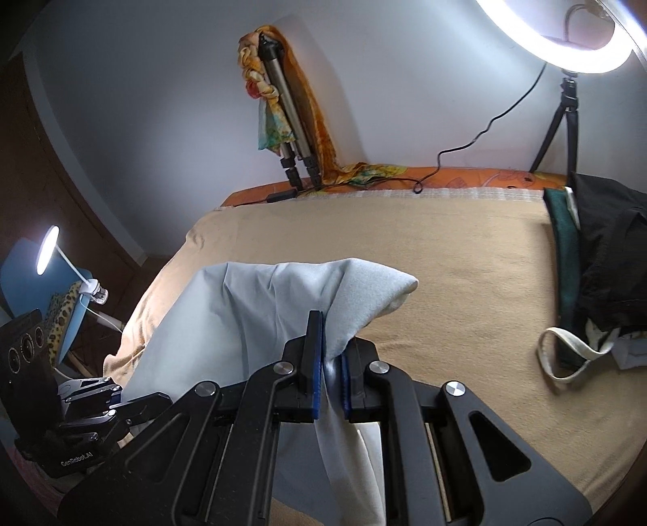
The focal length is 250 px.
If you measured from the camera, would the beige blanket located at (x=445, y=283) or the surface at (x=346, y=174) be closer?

the beige blanket located at (x=445, y=283)

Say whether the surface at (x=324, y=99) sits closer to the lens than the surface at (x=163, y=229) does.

yes

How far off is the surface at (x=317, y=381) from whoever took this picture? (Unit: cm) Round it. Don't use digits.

seven centimetres

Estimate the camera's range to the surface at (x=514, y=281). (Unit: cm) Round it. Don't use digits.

twenty-two centimetres

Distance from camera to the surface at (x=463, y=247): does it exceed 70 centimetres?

no

